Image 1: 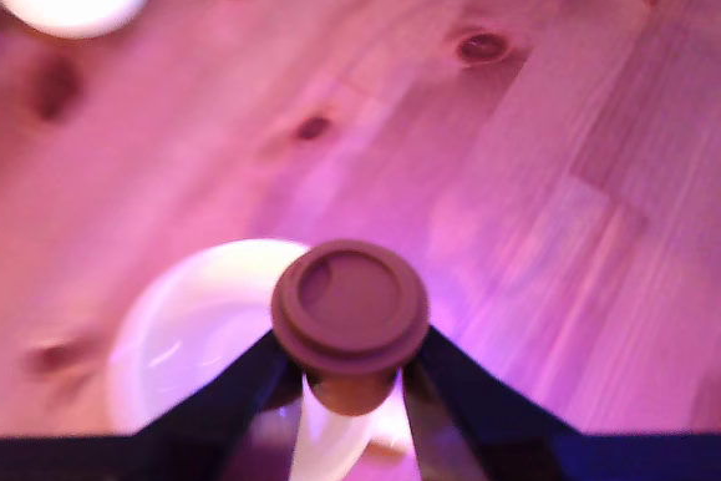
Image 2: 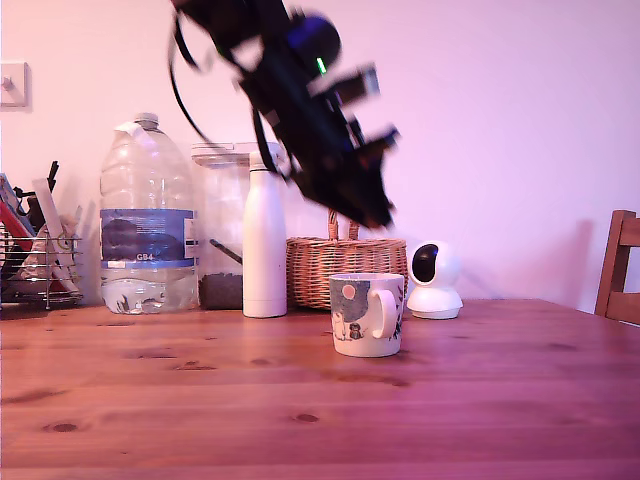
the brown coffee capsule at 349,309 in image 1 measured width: 1.1in
